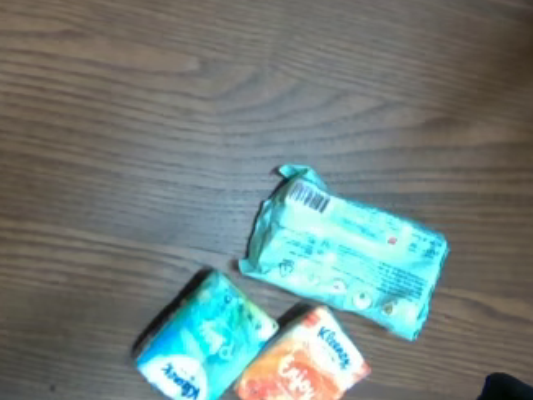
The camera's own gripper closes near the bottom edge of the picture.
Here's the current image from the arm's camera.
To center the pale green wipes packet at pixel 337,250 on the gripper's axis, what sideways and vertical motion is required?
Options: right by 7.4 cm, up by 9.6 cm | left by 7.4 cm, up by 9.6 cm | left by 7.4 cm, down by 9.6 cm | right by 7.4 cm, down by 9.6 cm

right by 7.4 cm, down by 9.6 cm

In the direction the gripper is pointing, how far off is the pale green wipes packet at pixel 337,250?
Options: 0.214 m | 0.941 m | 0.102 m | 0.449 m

0.214 m

